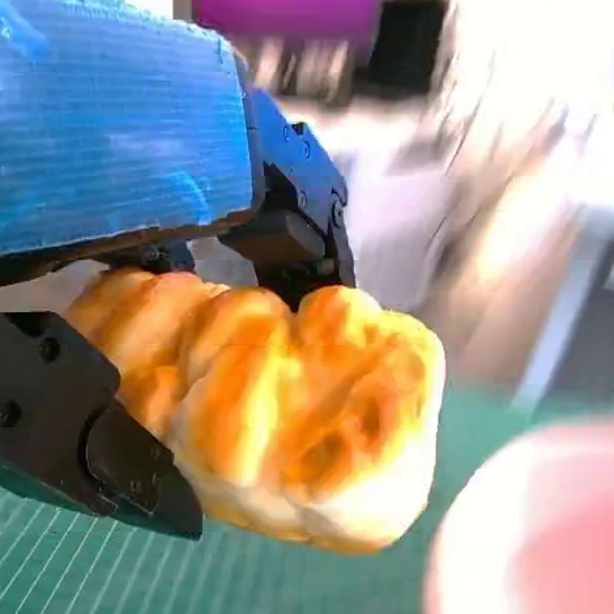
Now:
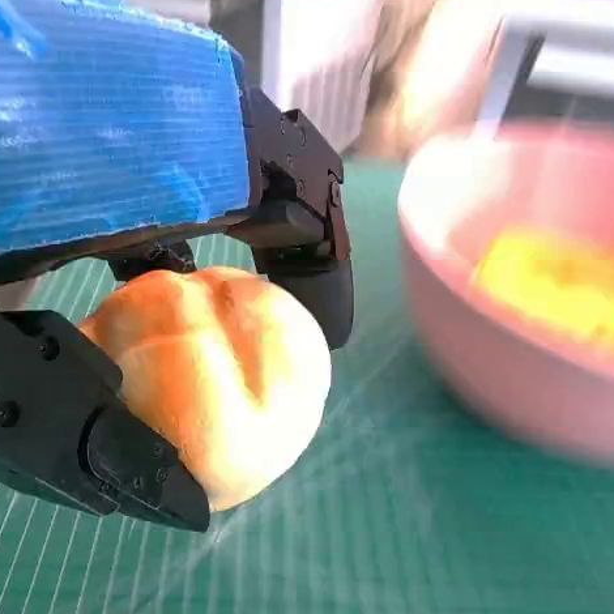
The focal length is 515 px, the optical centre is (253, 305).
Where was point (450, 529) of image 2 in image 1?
out of view
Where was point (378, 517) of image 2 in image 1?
out of view
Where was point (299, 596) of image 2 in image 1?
out of view
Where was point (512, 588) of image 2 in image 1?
out of view
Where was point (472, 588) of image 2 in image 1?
out of view
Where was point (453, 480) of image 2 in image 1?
out of view
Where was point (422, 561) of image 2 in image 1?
out of view
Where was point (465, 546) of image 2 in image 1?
out of view
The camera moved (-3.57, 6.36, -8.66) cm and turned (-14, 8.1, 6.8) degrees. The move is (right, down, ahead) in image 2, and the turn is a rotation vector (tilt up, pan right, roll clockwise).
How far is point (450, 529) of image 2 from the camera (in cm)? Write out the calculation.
Same point in image 1: out of view, so can't triangulate
Estimated depth ≈ 21.6 cm
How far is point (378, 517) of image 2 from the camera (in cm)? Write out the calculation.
Same point in image 1: out of view, so can't triangulate
Estimated depth ≈ 21.8 cm
